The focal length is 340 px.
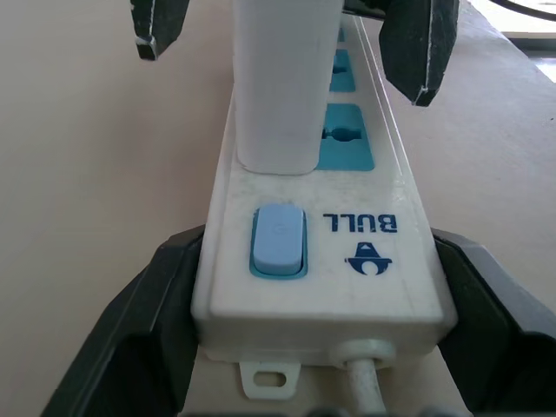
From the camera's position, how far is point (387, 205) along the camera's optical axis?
9.2cm

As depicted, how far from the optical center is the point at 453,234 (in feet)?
0.288

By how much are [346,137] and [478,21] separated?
0.222 m

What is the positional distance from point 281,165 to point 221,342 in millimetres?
49

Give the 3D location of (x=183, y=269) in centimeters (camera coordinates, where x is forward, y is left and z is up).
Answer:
(7.6, 2.1, -1.3)

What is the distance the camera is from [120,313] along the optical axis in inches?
2.53

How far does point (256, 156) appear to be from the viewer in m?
0.096

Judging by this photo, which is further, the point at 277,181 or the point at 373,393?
the point at 277,181

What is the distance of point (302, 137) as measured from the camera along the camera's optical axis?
3.63 inches

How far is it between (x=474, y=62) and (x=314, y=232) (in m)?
0.199

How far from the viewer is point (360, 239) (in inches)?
3.33

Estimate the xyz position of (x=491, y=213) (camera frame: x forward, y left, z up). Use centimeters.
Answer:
(13.4, -8.4, -0.1)

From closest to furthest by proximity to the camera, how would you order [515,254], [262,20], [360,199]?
1. [262,20]
2. [360,199]
3. [515,254]

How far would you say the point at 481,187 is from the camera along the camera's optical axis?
0.143 m

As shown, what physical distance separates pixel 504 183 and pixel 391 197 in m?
0.084

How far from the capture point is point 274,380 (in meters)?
0.092

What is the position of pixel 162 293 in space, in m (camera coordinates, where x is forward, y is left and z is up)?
(0.068, 0.023, -0.017)

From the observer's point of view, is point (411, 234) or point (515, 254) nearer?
point (411, 234)

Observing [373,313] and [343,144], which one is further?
[343,144]

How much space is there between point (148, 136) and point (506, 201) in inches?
6.16

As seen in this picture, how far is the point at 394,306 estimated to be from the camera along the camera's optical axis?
0.073m

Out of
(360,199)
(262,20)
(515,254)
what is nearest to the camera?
(262,20)

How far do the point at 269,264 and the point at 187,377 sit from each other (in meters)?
0.031
